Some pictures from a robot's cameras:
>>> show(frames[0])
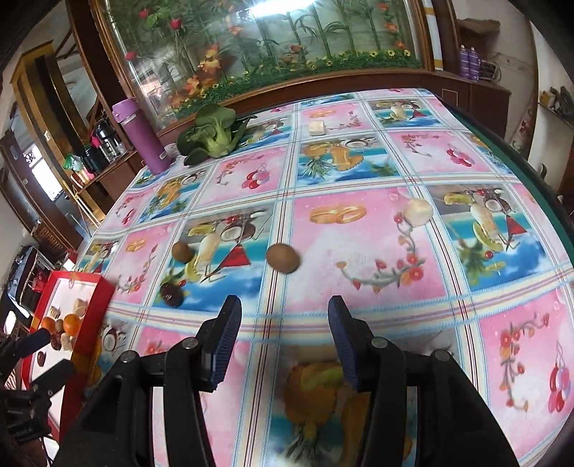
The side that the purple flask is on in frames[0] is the left.
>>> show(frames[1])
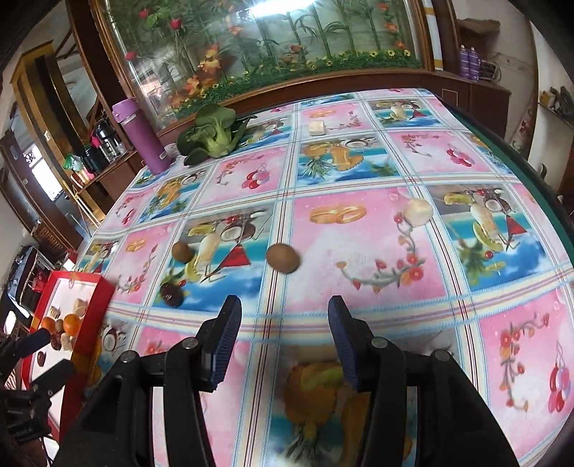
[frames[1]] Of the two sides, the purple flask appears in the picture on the left.
